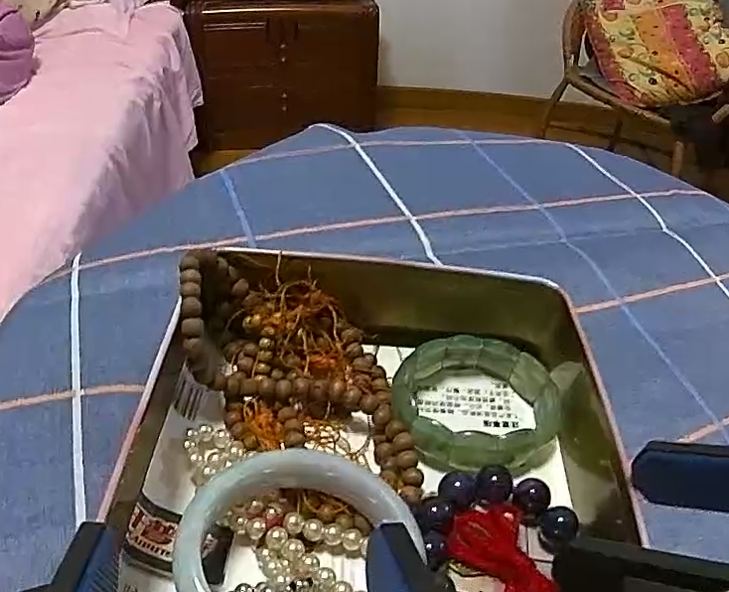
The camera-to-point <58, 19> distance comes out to one hundred thirty-two centimetres.
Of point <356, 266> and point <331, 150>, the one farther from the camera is point <331, 150>.
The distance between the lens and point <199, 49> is one hundred fifty-eight centimetres.
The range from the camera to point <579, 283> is thirty-two centimetres.
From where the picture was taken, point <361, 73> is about one hundred seventy centimetres away.
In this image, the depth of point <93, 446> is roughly twenty centimetres.
